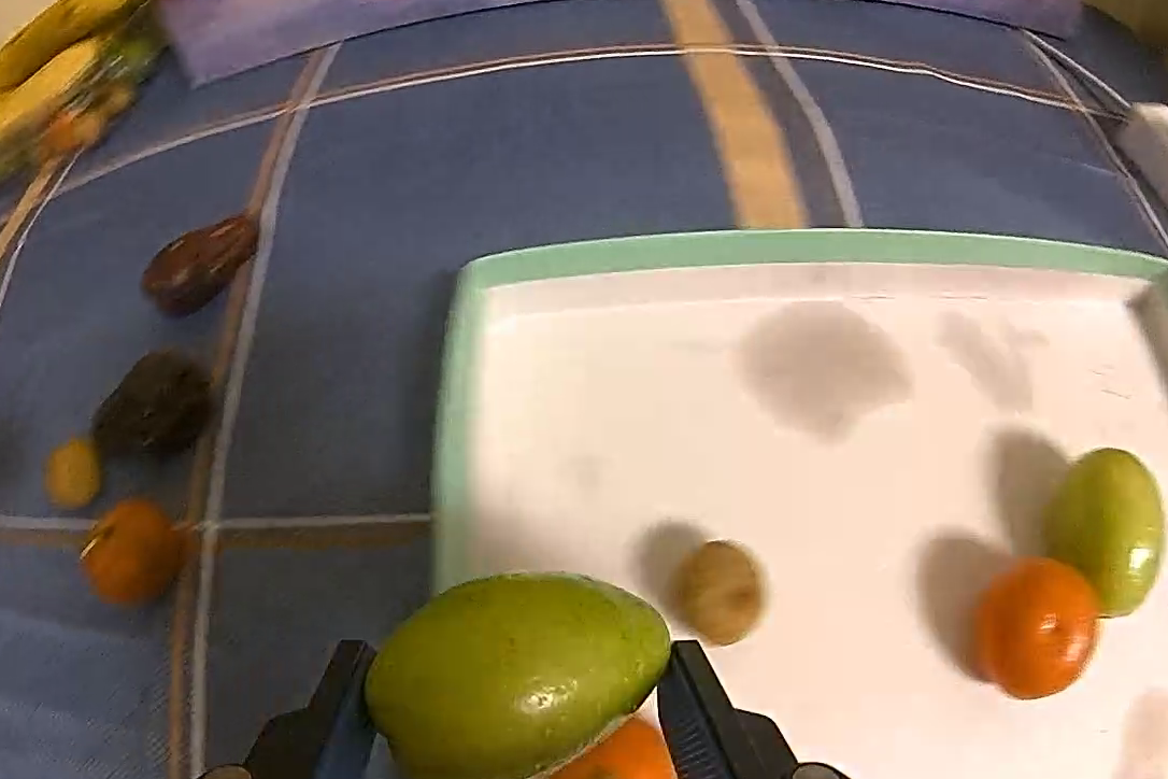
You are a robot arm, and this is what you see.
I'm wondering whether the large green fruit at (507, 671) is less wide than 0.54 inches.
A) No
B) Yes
A) No
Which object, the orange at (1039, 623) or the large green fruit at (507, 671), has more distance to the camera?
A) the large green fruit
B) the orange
B) the orange
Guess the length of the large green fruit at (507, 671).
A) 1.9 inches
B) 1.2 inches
A) 1.9 inches
